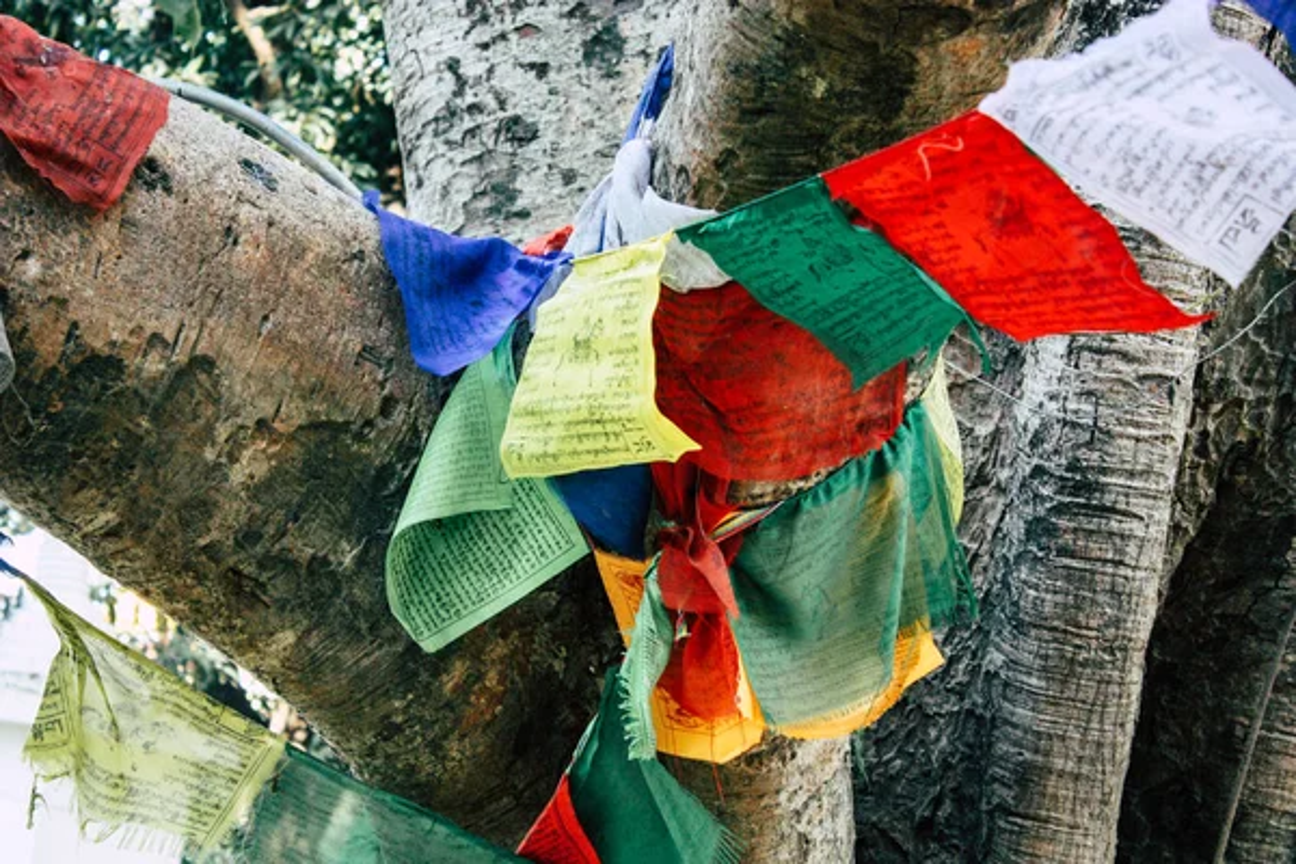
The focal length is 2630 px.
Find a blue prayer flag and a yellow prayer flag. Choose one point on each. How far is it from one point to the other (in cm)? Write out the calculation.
Blue prayer flag: at (456, 288), depth ≈ 198.4 cm
Yellow prayer flag: at (143, 744), depth ≈ 201.5 cm
Gap across the image ≈ 42.4 cm
Depth gap = 201.5 - 198.4 = 3.1 cm
Total distance = sqrt(gap across the image^2 + depth gap^2) = sqrt(42.4^2 + 3.1^2) = 42.5 cm
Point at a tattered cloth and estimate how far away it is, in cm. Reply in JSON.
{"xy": [849, 579], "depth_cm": 198.6}
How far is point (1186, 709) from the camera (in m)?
2.454
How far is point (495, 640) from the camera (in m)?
2.054
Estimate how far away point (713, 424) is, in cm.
185.4
